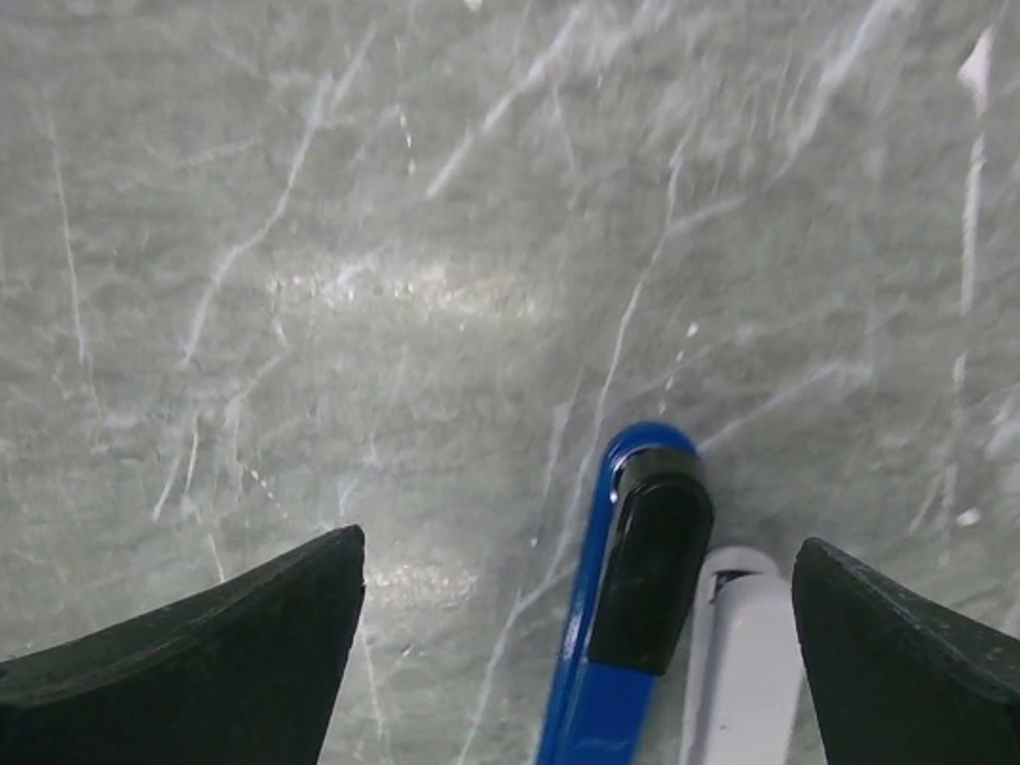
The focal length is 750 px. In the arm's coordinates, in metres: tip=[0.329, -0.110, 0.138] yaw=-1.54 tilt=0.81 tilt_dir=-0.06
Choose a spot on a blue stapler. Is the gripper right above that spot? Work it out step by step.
Blue stapler: at (652, 511)
Spot straight below the gripper: (559, 483)
Error right in the image ≈ 0.025 m
Error up in the image ≈ -0.001 m
Image right, in the arm's axes = (cos(yaw), sin(yaw)) = (cos(-1.54), sin(-1.54)) = (0.031, -1.000)
Image up, in the arm's axes = (-sin(yaw), cos(yaw)) = (1.000, 0.031)
Move = error right × image right + error up × image up = 0.025 × (0.031, -1.000) + (-0.001) × (1.000, 0.031) = (0.000, -0.025) m
New position = tip + move = (0.329, -0.110) + (0.000, -0.025) = (0.329, -0.135) m
Length of the move = √(0.000² + (-0.025)²) = 0.025 m
Lined up (within 0.02 m)? 0.025 ≥ 0.02, so no
